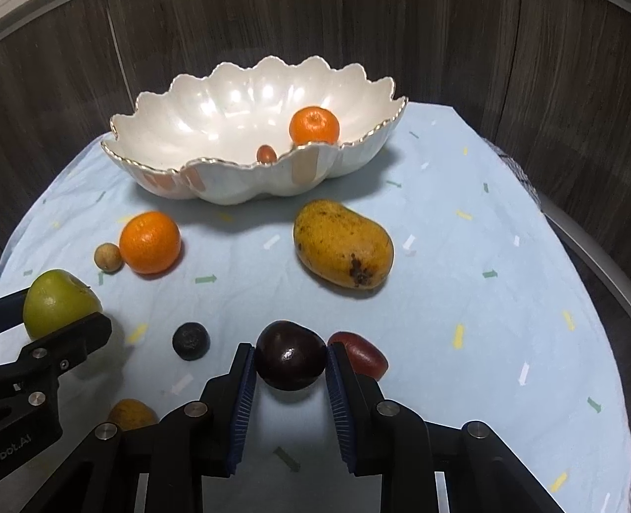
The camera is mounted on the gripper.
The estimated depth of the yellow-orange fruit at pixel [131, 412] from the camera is 11 cm.
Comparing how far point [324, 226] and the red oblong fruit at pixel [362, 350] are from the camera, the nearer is the red oblong fruit at pixel [362, 350].
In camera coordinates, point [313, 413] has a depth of 13 cm.
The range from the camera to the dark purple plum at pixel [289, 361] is 11 cm.
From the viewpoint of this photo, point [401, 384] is 14 cm away.
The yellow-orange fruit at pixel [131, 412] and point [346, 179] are 23 cm apart.
